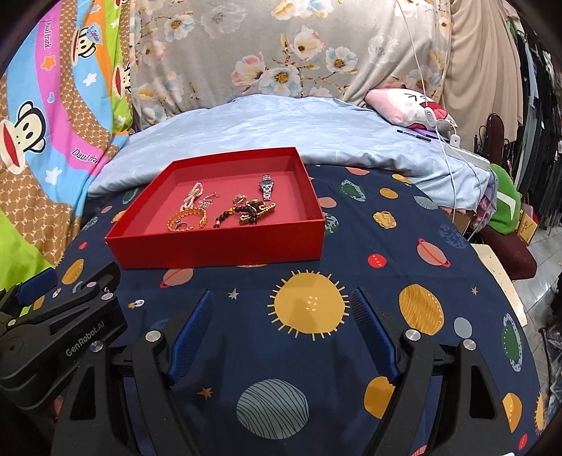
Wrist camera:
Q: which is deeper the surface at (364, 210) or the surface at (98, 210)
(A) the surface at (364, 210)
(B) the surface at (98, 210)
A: (B)
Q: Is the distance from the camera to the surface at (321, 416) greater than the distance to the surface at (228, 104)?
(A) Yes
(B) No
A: (B)
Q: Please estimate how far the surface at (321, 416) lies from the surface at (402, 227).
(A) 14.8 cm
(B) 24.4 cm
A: (B)
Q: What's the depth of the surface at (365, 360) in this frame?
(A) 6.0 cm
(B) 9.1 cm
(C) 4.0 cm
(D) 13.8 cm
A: (D)
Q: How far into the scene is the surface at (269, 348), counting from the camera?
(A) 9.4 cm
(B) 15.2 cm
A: (B)
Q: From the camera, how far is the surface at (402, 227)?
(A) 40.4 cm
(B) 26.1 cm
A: (B)
